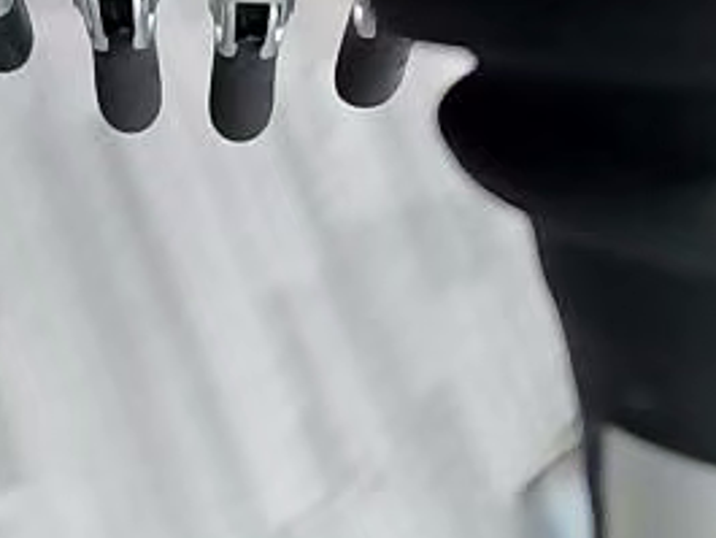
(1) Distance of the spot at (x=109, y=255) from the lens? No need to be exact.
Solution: Somewhere near 74 centimeters.
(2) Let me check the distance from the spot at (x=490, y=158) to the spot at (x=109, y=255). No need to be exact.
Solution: That's roughly 70 centimeters.
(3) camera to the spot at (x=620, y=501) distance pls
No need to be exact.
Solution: 11 centimeters, roughly.
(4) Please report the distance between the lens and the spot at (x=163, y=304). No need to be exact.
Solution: 77 centimeters from the camera.
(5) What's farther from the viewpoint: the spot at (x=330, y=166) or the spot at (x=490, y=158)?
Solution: My answer is the spot at (x=330, y=166).
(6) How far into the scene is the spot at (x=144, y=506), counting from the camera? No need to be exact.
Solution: Its depth is about 69 centimeters.
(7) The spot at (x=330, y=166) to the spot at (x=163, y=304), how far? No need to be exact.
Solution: They're about 29 centimeters apart.
